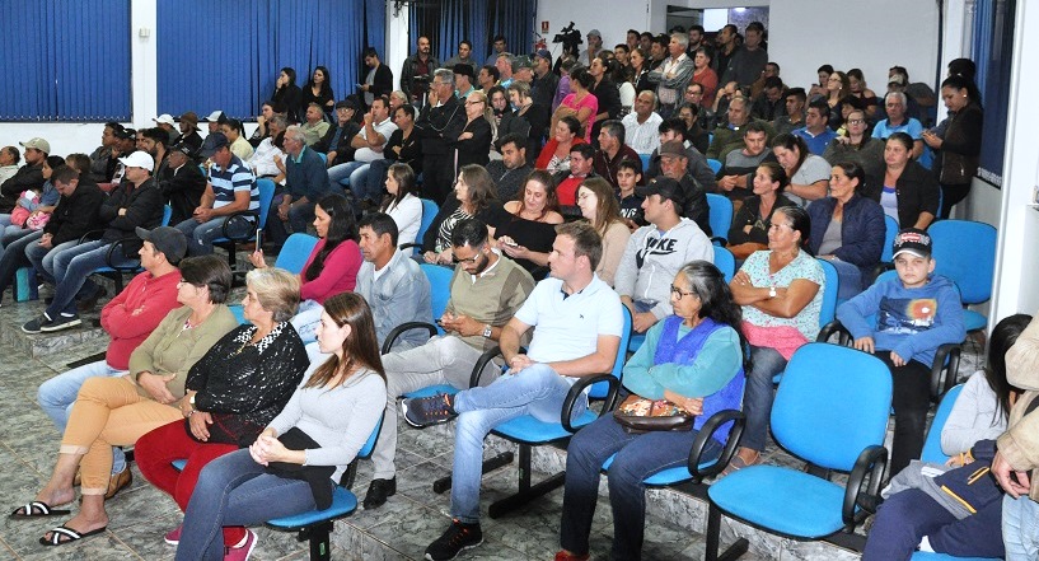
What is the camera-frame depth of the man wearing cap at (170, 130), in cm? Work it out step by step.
Opposite edges: (160, 114), (176, 144)
Actual span across the view ≈ 34.6 cm
Span in the image = √((176 − 160)² + (144 − 114)²) = 34 px
Focal length ≈ 1060 px
Distance from the camera = focal length × actual span ÷ span in the image = 1060 × 34.6 ÷ 34 = 1078.7 cm
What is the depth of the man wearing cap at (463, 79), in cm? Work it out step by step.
Opposite edges: (459, 63), (464, 98)
Actual span across the view ≈ 36.3 cm
Span in the image = √((464 − 459)² + (98 − 63)²) = 35 px
Distance from the camera = focal length × actual span ÷ span in the image = 1060 × 36.3 ÷ 35 = 1099.4 cm
